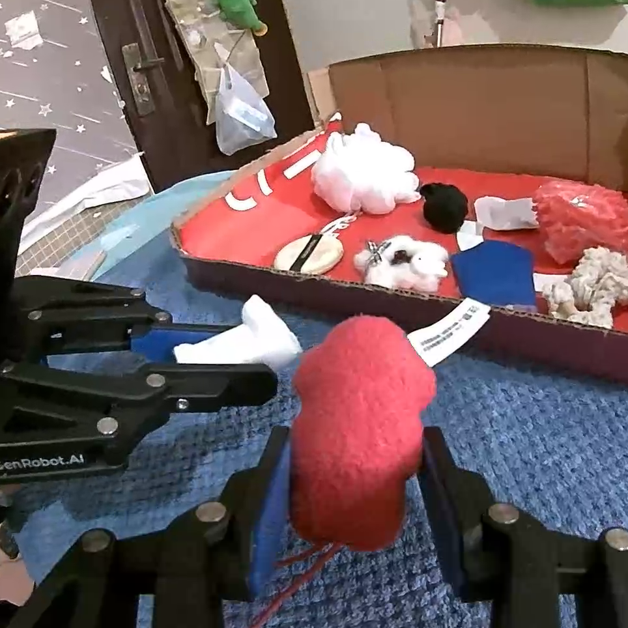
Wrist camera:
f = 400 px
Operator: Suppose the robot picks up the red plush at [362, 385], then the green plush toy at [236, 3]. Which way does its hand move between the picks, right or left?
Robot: Left.
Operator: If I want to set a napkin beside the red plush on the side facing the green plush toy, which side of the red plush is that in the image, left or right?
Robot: Left.
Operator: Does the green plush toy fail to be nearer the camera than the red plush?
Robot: Yes.
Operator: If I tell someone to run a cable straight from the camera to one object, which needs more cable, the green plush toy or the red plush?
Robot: The green plush toy.
